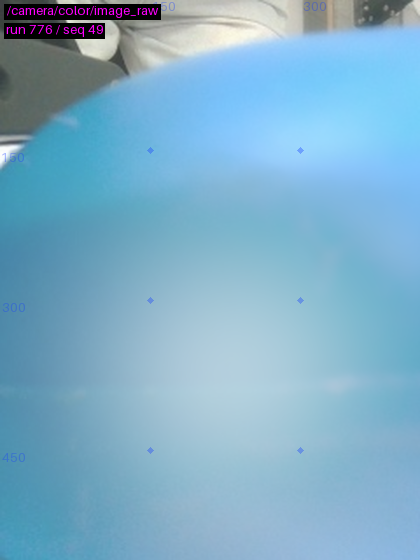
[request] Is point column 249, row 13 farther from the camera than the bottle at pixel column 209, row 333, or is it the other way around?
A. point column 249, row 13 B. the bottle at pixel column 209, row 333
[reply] A
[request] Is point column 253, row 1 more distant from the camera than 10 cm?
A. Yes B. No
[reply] A
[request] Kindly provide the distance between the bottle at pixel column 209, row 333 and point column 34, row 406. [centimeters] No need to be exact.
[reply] 3 cm.
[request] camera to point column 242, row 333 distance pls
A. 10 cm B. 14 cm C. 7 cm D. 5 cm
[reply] D
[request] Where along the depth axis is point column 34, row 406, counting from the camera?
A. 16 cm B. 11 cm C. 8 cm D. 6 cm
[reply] D
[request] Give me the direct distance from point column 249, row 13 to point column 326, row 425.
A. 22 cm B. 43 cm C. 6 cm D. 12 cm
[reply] B
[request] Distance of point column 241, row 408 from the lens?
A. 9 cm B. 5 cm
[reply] B
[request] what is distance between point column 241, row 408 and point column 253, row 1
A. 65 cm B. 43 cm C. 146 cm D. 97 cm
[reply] B
